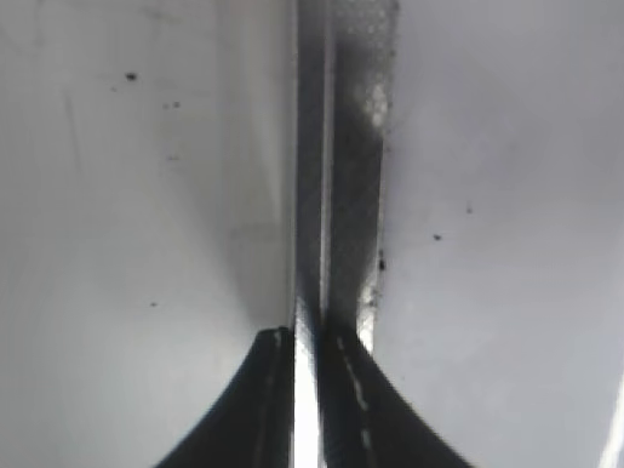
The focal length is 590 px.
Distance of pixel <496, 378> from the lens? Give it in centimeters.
About 12.4 cm.
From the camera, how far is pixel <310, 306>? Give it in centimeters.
About 11.4 cm.
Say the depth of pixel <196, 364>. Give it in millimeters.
About 120 mm.
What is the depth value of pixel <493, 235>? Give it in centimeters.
About 11.1 cm.
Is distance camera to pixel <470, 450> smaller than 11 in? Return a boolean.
True
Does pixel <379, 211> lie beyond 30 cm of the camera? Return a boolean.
False
